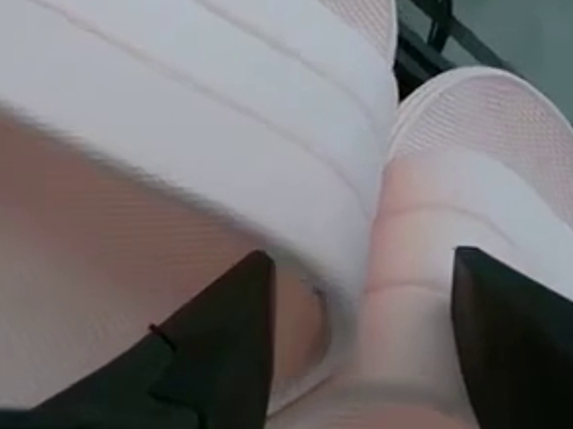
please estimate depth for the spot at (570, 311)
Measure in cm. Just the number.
8.0
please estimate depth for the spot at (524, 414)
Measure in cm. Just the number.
8.0
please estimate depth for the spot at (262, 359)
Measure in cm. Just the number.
8.9
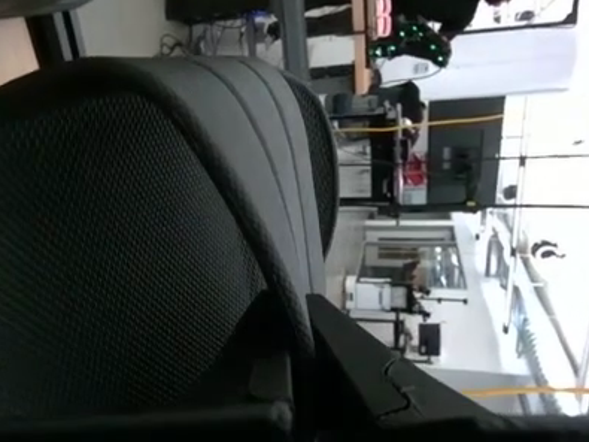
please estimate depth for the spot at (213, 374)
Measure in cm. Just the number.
6.9
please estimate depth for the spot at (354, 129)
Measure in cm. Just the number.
266.8
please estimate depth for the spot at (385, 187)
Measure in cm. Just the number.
272.6
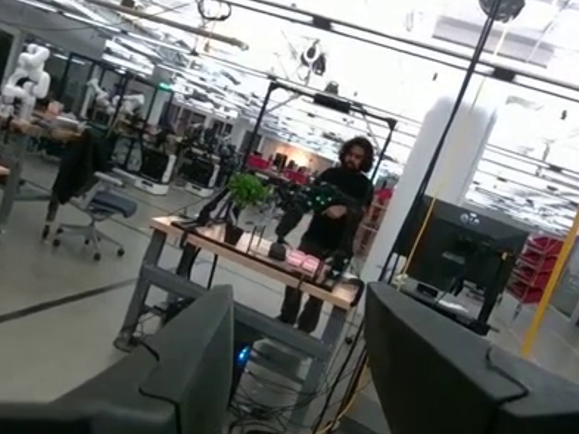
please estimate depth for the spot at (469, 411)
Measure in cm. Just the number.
6.5
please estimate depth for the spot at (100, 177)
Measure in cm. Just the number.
406.2
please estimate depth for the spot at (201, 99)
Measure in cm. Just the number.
553.3
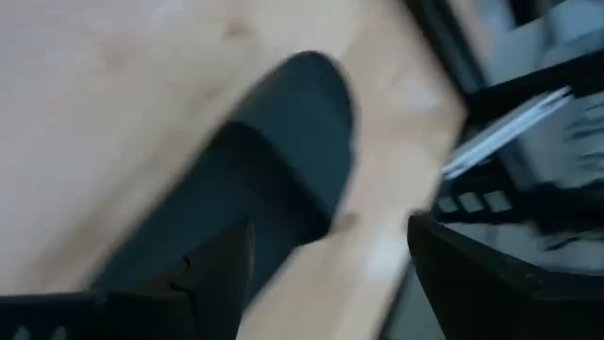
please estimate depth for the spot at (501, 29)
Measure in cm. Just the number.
54.1
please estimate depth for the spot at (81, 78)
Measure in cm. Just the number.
16.8
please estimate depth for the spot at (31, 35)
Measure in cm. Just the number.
15.8
